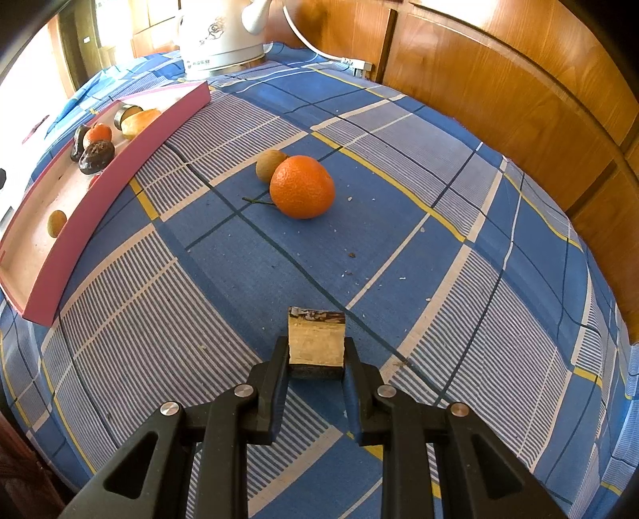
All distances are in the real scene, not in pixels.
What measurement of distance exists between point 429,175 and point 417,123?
105 millimetres

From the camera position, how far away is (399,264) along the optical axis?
0.152 meters

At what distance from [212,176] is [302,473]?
0.676 ft

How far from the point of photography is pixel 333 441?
4.05 inches

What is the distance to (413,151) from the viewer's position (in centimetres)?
20.7

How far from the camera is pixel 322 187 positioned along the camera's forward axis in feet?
0.447

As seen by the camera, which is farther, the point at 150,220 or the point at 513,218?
the point at 513,218

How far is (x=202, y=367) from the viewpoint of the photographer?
0.113 meters

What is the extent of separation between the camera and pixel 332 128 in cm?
21.0

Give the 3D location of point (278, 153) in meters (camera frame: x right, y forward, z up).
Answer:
(-0.025, 0.154, 0.087)

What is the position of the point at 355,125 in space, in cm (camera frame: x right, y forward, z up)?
(4.3, 21.7, 16.0)

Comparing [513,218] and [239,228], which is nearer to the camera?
[239,228]

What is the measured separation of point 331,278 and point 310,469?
0.107m

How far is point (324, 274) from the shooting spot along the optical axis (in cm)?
14.4

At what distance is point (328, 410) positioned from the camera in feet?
0.362

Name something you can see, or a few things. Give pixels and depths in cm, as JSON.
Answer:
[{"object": "cut chunk", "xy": [316, 339], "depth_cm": 10.0}, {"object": "blue checked cloth", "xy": [399, 260], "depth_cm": 15.3}, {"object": "small brown fruit", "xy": [270, 164], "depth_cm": 15.2}]

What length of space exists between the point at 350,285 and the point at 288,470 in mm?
109

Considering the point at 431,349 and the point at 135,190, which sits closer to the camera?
the point at 431,349
